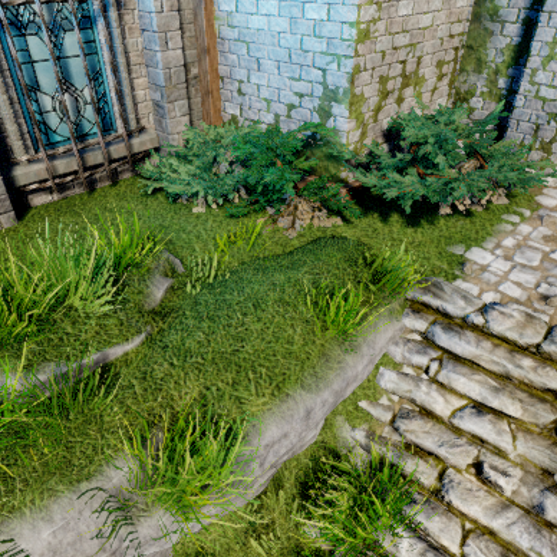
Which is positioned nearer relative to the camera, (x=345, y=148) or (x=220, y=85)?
(x=345, y=148)

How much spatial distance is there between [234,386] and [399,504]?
6.54 ft

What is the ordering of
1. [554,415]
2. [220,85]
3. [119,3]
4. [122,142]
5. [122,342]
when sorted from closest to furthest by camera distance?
[122,342]
[554,415]
[119,3]
[122,142]
[220,85]

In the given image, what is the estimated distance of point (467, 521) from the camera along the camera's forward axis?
455 centimetres

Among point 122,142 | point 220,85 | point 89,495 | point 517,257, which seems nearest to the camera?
point 89,495

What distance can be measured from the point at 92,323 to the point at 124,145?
3.82 metres

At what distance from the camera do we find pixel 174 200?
22.8ft

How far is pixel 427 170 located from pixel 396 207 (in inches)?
32.7

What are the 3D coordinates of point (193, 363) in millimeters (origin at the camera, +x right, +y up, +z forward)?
(-794, -790, 4215)

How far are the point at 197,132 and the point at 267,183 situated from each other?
1.84m

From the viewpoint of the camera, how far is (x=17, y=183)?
20.5 feet

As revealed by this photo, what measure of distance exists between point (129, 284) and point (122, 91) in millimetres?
3620

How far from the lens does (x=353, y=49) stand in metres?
5.87

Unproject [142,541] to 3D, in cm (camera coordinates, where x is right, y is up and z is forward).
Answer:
(-104, -202, 347)

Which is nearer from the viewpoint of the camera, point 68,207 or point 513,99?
point 68,207

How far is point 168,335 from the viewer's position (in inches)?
179

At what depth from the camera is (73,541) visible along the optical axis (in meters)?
3.23

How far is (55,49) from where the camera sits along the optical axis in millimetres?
6137

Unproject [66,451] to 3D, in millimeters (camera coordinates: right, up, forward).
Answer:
(-1615, -1317, 3440)

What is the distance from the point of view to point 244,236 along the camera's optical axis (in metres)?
6.37

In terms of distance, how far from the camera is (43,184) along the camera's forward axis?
647 centimetres

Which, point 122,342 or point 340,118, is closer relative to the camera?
point 122,342

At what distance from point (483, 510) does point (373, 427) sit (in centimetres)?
128
